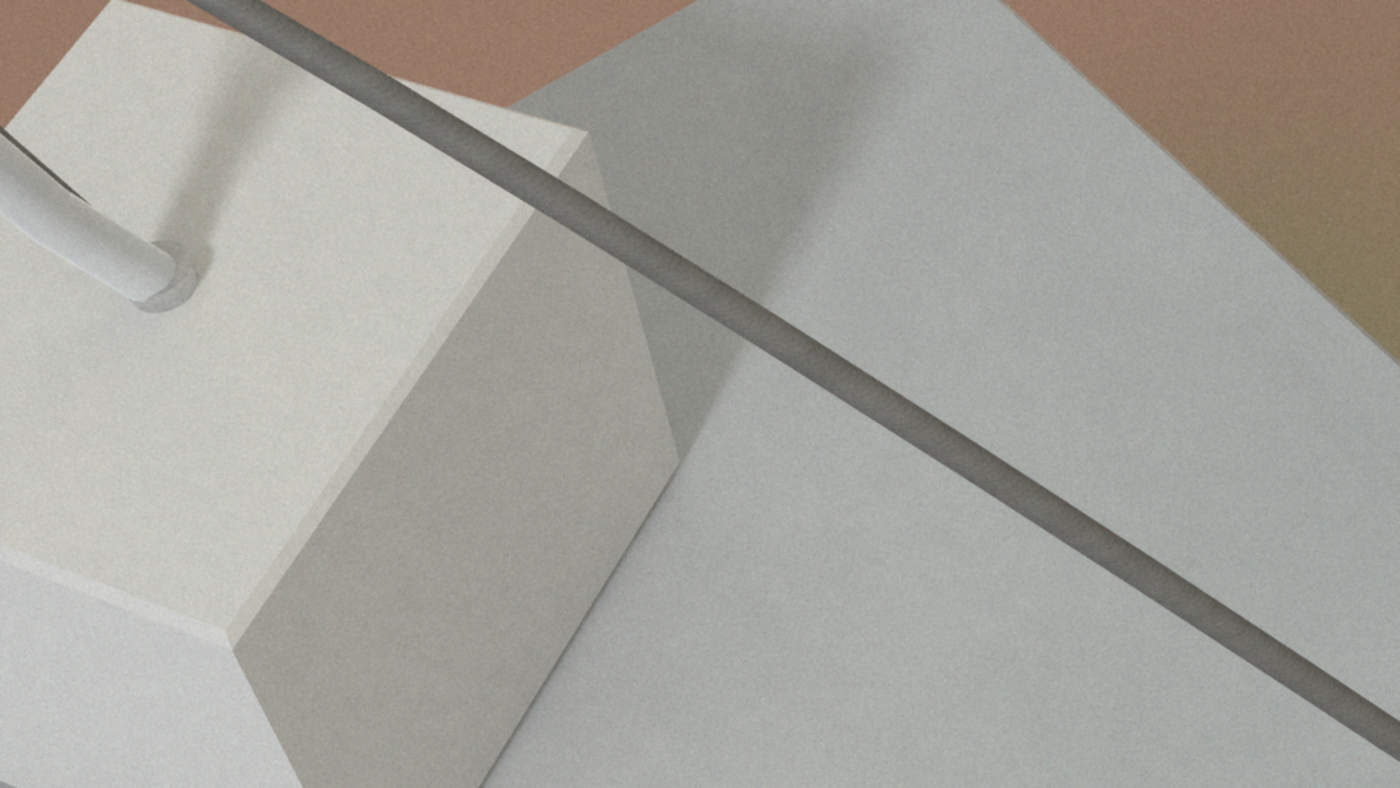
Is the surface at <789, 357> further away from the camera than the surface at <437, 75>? no
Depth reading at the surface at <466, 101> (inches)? 22.3 in
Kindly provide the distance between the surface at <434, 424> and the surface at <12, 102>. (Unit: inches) 53.7 in
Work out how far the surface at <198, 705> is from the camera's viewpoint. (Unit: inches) 20.7 in
